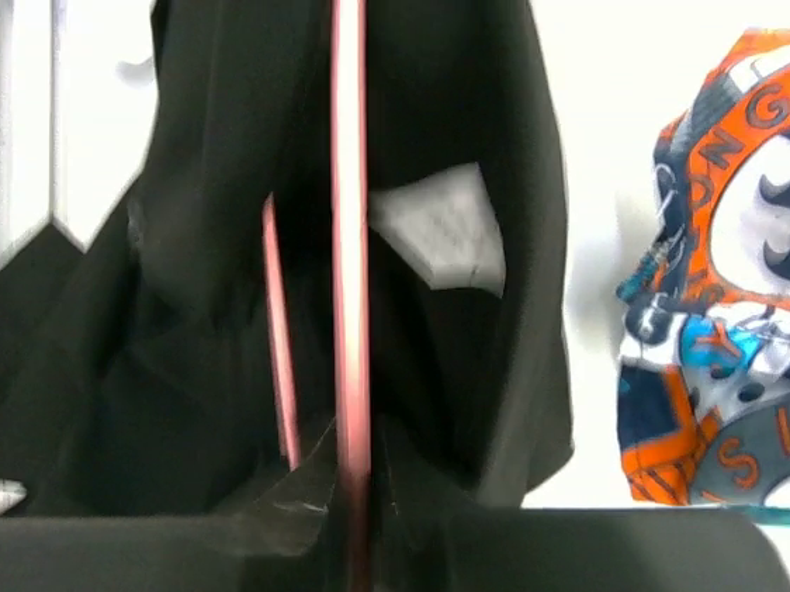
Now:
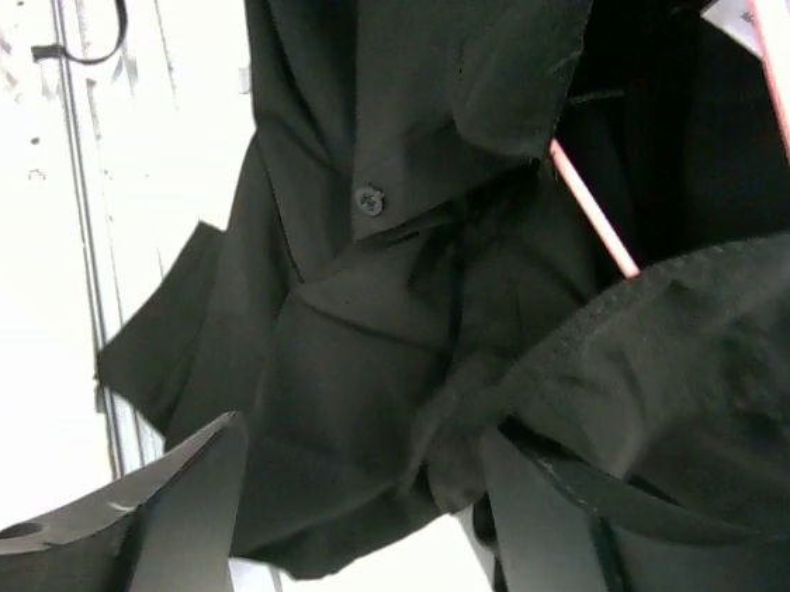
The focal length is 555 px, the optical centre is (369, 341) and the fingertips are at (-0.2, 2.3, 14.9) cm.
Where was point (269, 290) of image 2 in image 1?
[103, 333]
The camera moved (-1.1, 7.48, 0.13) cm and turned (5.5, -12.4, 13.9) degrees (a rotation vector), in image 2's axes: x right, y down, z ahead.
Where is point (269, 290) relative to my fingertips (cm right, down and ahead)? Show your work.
In image 1: (103, 333)
Lens distortion: small
With the camera's turn undone = (103, 333) rotated by (-5.5, 12.4, -13.9) degrees = (248, 431)
Disparity in y = 431 − 290 = 141 px
Pixels from centre = 431 − 341 = 90 px
Depth = (focal length × move down − pixels from centre × move ahead) ÷ disparity = (555 × 7.48 − 90 × 0.13) ÷ 141 = (4151.4 − 11.7) ÷ 141 = 4139.7 ÷ 141 = 29.4 cm
Right of the camera = (x − centre x) × depth ÷ focal length = (269 − 369) × 29.4 ÷ 555 = -5.3 cm
Down from the camera = (y − centre y) × depth ÷ focal length = (290 − 341) × 29.4 ÷ 555 = -2.7 cm
Offset = (right, down, depth) − fingertips = (-5.3, -2.7, 29.4) − (-0.2, 2.3, 14.9) = (-5.1, -5.0, 14.5) cm
Would closing now pinch that exact spot? no
